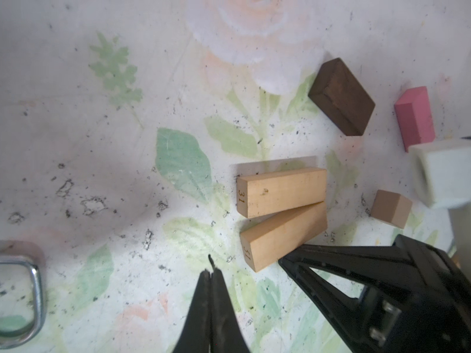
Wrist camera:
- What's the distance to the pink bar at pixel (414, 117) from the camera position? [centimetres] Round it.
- About 20 centimetres.
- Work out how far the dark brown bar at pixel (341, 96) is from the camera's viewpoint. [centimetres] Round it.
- About 15 centimetres.
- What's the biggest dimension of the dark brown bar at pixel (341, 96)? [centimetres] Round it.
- About 6 centimetres.
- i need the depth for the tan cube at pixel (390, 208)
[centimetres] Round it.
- About 20 centimetres.
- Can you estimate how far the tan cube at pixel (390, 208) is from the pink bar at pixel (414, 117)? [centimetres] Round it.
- About 9 centimetres.
